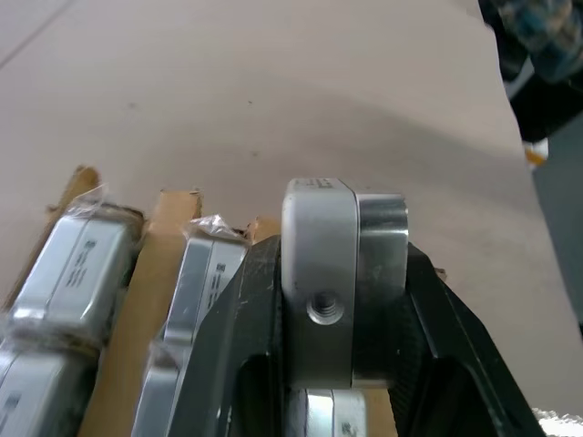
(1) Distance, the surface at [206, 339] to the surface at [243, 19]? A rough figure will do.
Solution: about 0.32 m
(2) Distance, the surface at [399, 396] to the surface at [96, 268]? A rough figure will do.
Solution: about 0.11 m
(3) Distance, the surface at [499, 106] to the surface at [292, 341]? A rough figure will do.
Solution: about 0.37 m
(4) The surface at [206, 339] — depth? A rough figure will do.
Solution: about 0.06 m
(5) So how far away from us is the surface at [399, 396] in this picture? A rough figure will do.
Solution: about 0.07 m
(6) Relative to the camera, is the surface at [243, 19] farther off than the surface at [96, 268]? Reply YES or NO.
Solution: YES
